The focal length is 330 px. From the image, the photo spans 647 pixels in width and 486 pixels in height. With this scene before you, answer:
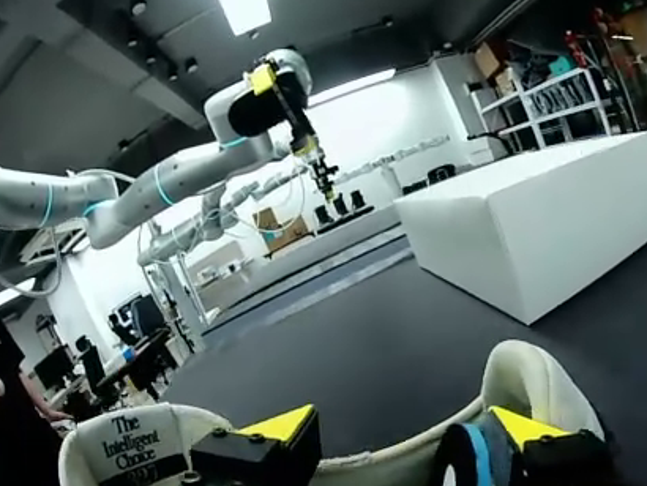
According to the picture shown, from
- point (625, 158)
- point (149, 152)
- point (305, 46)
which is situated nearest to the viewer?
point (625, 158)

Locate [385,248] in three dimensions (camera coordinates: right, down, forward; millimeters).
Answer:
(204, 18, 1079)

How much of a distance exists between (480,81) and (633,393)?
545.3 centimetres

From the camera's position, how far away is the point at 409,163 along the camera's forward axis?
4.633 m

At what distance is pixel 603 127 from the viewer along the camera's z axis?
2577 mm

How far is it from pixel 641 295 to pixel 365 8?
15.735 feet

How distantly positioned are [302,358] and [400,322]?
0.163m

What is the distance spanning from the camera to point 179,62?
3.299 meters

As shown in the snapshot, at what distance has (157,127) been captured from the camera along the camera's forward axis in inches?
180.70

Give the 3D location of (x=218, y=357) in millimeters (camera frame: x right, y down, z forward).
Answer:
(-266, 263, 746)

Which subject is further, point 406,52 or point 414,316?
point 406,52

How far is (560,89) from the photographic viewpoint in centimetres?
247.1

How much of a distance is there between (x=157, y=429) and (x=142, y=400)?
4.618m

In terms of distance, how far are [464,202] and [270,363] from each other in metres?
0.407

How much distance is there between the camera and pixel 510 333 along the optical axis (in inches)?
11.17

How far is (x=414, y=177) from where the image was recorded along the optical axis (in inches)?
182.02

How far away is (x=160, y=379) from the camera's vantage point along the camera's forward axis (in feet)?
13.315

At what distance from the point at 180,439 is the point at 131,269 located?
18.670 feet

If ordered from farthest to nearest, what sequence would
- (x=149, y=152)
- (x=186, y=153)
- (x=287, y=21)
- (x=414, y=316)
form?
(x=149, y=152)
(x=287, y=21)
(x=186, y=153)
(x=414, y=316)

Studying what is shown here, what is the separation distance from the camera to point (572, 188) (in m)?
0.259

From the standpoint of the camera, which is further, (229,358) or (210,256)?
(210,256)

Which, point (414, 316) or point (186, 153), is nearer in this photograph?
point (414, 316)

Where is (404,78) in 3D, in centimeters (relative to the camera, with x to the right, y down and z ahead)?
(110.4, -260.3, 461.5)
